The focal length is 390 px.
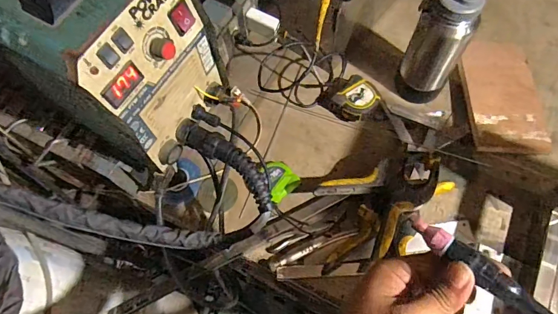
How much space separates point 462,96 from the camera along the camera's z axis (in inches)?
28.74

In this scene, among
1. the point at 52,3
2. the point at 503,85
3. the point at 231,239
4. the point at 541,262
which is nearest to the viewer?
the point at 52,3

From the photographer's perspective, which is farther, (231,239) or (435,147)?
(435,147)

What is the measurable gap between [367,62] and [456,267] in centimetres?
59.0

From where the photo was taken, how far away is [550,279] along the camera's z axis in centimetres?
57.2

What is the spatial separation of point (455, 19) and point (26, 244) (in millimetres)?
695

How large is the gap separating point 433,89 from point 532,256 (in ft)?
1.067

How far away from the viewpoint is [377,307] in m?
0.280

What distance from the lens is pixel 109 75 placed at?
0.372 metres

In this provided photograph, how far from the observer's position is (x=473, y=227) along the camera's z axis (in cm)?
66.1

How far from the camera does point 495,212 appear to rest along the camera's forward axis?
2.190 ft

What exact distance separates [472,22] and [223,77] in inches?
15.02

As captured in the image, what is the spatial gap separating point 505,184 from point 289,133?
395mm

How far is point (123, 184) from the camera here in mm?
580

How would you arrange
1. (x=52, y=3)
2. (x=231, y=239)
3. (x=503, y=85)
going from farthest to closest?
1. (x=503, y=85)
2. (x=231, y=239)
3. (x=52, y=3)

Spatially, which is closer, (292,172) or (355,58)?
(292,172)

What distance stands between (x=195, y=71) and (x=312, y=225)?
33.0 cm

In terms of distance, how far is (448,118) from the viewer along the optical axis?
28.83 inches

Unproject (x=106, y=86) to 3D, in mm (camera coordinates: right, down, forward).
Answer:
(-165, -67, 374)

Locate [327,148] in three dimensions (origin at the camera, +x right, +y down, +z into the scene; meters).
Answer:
(0.092, -0.016, 0.730)

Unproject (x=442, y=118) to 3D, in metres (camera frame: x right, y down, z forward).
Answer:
(0.309, -0.074, 0.730)

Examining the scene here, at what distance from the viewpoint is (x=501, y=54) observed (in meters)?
0.775
